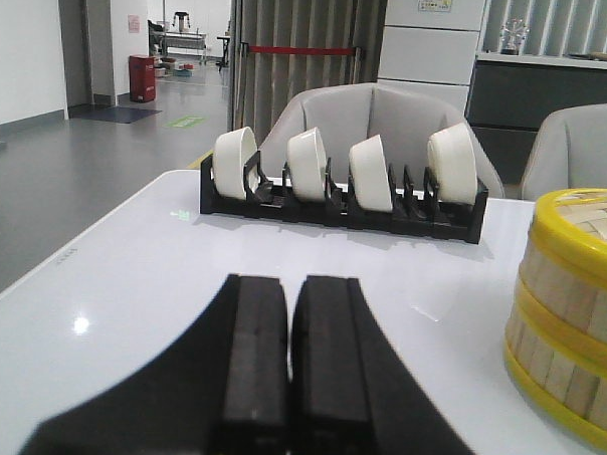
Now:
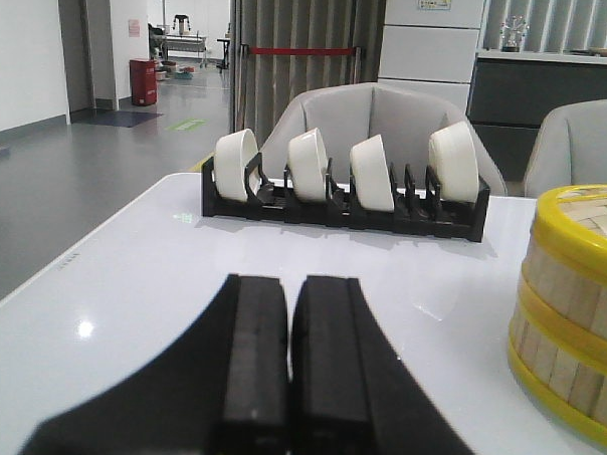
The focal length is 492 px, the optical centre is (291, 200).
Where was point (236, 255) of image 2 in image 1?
[234, 254]
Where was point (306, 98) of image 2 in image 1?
[305, 98]
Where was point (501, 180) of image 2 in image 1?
[500, 182]
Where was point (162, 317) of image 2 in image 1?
[159, 314]
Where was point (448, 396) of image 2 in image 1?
[444, 396]
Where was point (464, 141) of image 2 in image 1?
[463, 142]
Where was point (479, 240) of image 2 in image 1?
[477, 242]
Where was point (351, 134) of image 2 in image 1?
[350, 133]
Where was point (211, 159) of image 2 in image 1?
[210, 156]
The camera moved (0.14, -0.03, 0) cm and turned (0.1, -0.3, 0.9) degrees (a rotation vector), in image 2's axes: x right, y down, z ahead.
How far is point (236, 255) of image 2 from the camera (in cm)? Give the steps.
Match in image 1: (234, 254)
Lens distortion: small
With the camera's turn undone = (234, 254) rotated by (-0.1, 0.3, -0.9) degrees = (237, 256)
Disparity in x = 237 - 236 = 1 px, too small to triangulate
Depth ≈ 60.8 cm
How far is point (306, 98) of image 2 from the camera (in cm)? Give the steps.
Match in image 1: (305, 98)
Lens distortion: small
With the camera's turn undone = (305, 98) rotated by (-0.1, 0.3, -0.9) degrees = (306, 99)
Disparity in y = 99 - 98 = 1 px, too small to triangulate
Depth ≈ 104.4 cm
